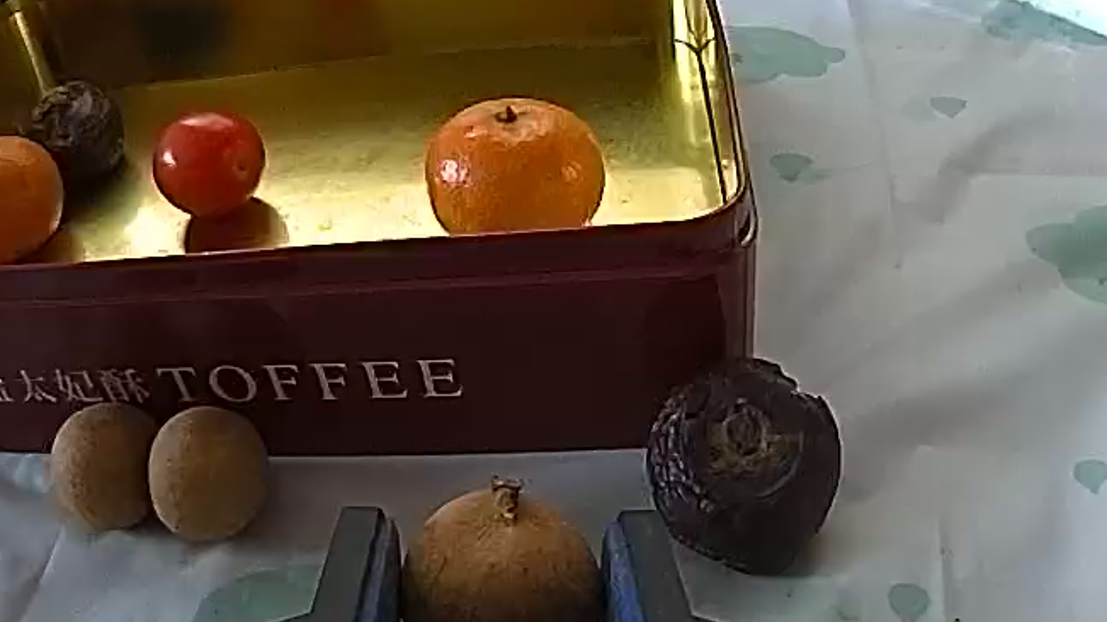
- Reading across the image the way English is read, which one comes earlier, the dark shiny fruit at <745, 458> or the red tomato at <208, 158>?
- The red tomato.
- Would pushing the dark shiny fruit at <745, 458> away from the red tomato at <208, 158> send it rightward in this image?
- Yes.
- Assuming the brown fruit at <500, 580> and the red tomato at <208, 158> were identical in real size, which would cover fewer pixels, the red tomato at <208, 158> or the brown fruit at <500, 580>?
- The red tomato.
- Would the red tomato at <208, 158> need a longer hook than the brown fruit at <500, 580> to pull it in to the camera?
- Yes.
